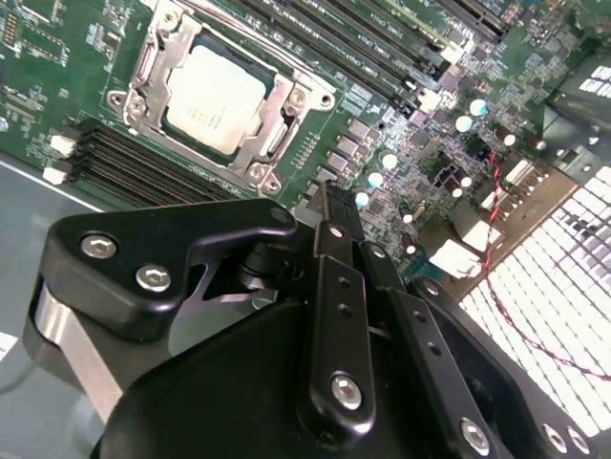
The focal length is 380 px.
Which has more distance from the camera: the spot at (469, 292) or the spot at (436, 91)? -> spot at (469, 292)
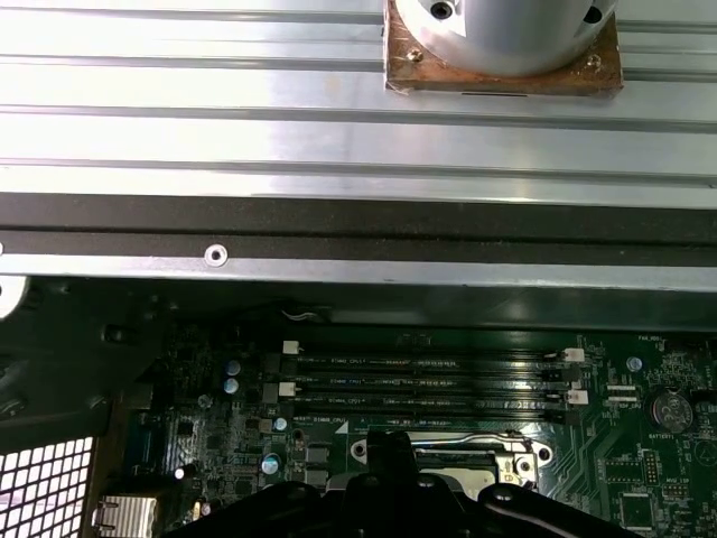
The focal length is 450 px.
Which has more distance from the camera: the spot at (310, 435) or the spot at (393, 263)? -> spot at (310, 435)
